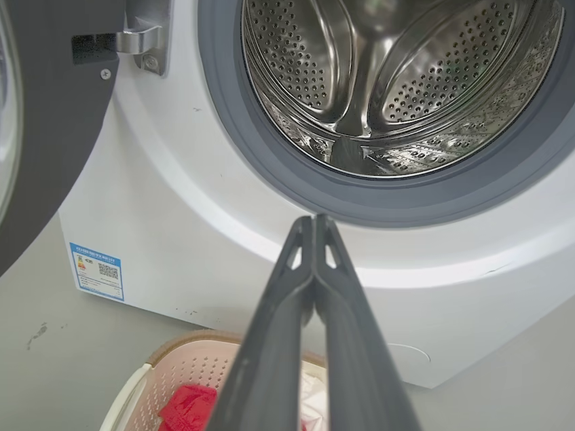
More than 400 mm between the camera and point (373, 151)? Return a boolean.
true
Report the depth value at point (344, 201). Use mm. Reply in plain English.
In camera coordinates, point (344, 201) has a depth of 370 mm.
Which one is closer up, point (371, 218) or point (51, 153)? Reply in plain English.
For point (371, 218) versus point (51, 153), closer to the camera is point (51, 153).
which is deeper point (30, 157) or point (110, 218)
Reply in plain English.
Comparing point (110, 218) and point (30, 157), the more distant object is point (110, 218).
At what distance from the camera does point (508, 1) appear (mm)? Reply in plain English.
The camera is separated from point (508, 1) by 519 mm.
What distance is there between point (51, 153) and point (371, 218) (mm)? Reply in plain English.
The actual distance between point (51, 153) and point (371, 218) is close to 293 mm.
